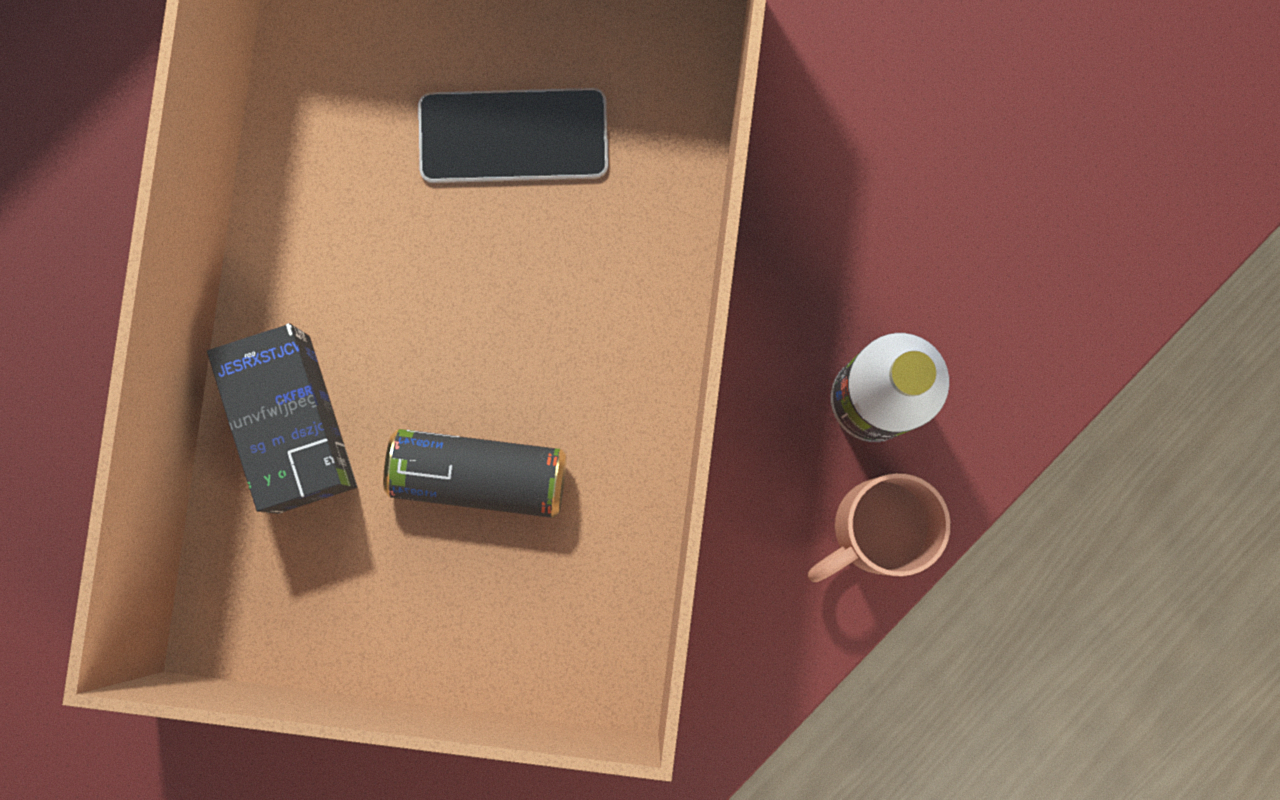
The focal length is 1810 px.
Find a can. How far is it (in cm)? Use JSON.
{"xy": [474, 473], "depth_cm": 135.8}
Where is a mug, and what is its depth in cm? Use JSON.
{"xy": [888, 528], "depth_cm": 140.6}
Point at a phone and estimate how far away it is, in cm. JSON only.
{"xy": [513, 135], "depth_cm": 142.4}
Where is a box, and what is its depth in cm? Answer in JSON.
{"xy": [282, 419], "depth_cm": 133.3}
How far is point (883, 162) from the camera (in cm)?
143.3
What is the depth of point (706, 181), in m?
1.429
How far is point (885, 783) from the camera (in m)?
2.206
